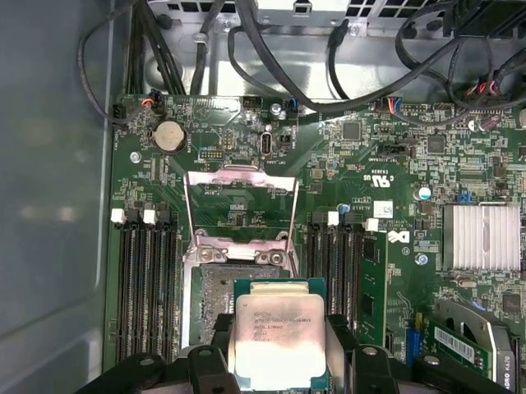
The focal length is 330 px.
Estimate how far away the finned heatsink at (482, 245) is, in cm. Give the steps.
Actual size ≈ 4.1 cm
Edge pixels: (482, 204), (482, 268)
Apparent size = 268 − 204 = 64 px
Distance from the camera = focal length × actual size ÷ apparent size = 330 × 4.1 ÷ 64 = 21.1 cm
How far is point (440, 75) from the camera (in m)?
0.21
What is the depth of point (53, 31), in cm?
15.9
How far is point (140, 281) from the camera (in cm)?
21.5
